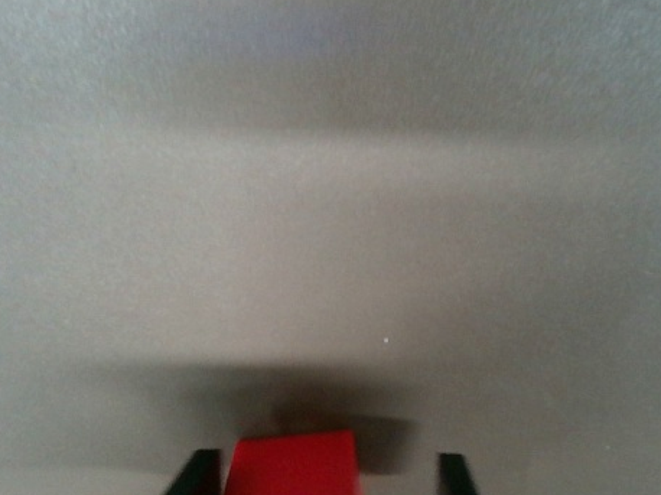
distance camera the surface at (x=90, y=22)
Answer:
120 millimetres.
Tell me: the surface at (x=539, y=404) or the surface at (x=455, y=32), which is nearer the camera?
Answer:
The surface at (x=455, y=32).
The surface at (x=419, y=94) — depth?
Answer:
122 millimetres.
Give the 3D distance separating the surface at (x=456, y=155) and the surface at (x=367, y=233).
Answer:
27 millimetres.
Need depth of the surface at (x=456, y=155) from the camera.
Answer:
126 millimetres.
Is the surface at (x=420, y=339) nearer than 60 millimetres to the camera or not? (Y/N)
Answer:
N.
